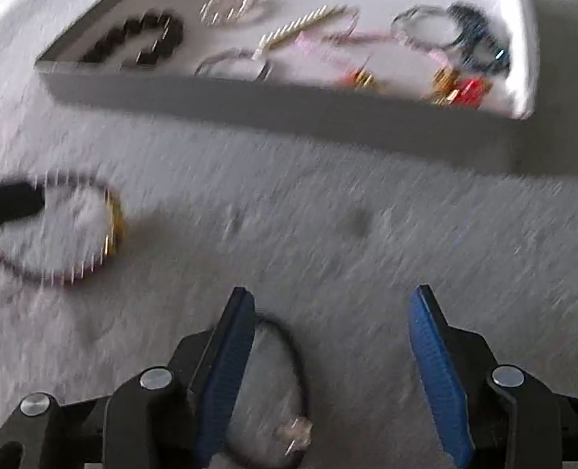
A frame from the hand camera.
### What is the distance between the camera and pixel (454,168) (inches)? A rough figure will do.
Depth: 7 inches.

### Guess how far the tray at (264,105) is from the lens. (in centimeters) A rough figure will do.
Roughly 19 centimeters from the viewpoint.

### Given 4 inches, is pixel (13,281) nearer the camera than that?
no

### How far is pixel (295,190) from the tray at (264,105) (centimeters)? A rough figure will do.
My estimate is 4 centimeters.

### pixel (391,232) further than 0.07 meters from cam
yes

